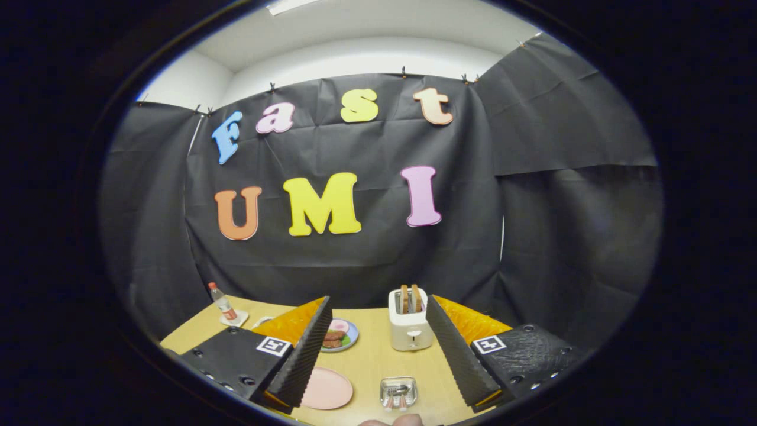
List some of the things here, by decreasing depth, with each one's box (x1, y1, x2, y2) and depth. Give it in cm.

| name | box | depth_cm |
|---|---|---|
| pink foam letter | [400, 166, 441, 227] | 85.3 |
| yellow foam letter | [341, 89, 378, 122] | 84.9 |
| yellow foam letter | [283, 172, 361, 236] | 84.0 |
| pink foam letter | [256, 102, 295, 134] | 79.3 |
| pink plate | [329, 318, 350, 333] | 58.2 |
| white toaster | [388, 288, 434, 351] | 40.8 |

